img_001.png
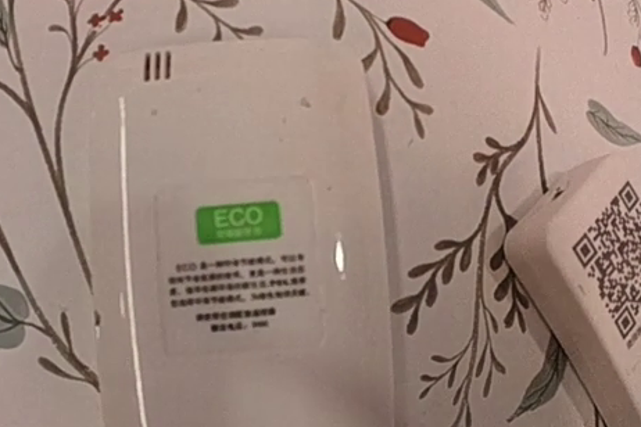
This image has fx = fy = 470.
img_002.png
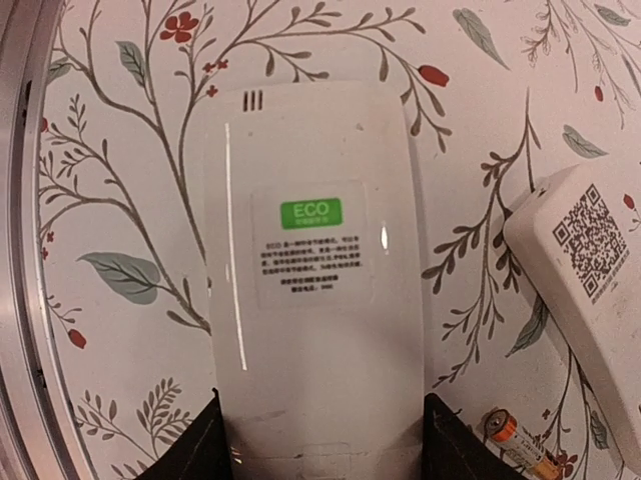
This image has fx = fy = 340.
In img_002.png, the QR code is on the right.
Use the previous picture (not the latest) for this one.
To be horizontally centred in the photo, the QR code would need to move left.
